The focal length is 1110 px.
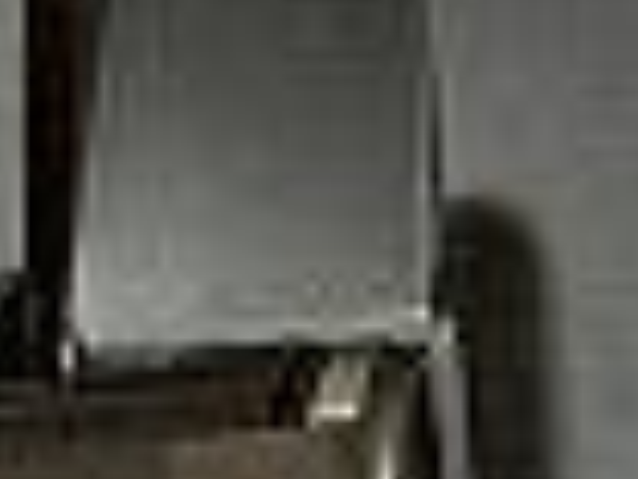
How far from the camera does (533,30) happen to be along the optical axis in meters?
0.419

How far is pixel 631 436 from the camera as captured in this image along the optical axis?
1.221ft

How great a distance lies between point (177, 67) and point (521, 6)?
16.6 cm

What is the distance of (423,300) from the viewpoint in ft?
1.412

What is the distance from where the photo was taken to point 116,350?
0.502m

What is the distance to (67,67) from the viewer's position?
0.530 metres

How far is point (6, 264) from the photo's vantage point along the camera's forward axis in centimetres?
49.3

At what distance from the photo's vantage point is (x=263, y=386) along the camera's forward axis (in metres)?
0.338

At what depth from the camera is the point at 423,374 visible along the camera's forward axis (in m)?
0.367

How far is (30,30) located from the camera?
0.517 metres

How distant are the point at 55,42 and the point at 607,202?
0.270 m

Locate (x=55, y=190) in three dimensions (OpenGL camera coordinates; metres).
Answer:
(-0.120, 0.022, -0.514)

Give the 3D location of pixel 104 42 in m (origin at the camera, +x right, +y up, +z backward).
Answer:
(-0.101, 0.091, -0.535)

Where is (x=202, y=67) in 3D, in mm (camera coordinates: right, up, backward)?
(-52, 76, -507)
